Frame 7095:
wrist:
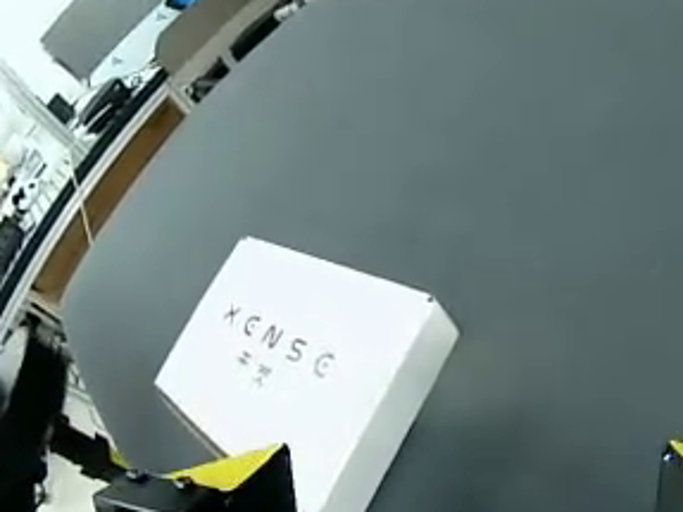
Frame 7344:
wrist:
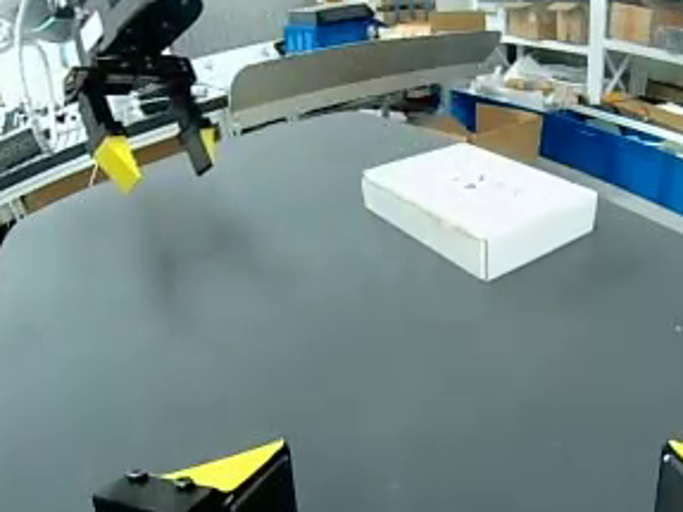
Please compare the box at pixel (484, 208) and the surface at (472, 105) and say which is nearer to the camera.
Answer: the box at pixel (484, 208)
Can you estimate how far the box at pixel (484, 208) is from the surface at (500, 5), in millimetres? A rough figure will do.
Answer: 3320 mm
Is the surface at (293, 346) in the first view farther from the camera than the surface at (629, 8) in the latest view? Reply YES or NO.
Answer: NO
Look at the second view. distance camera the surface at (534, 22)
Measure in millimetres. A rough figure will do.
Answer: 2834 mm
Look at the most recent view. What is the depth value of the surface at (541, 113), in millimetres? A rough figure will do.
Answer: 2533 mm
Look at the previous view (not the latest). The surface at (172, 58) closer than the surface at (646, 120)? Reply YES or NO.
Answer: NO
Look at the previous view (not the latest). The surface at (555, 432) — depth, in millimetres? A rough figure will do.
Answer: 222 mm
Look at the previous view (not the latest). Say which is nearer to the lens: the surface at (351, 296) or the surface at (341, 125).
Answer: the surface at (351, 296)
